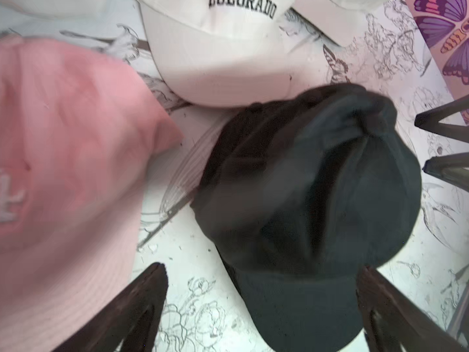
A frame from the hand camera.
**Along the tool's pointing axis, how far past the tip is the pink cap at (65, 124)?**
About 8 cm.

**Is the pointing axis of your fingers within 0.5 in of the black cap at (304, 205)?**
No

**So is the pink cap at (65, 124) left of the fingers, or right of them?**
Easy: left.

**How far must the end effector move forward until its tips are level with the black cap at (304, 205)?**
4 cm more.

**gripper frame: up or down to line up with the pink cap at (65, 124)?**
Move the gripper up.

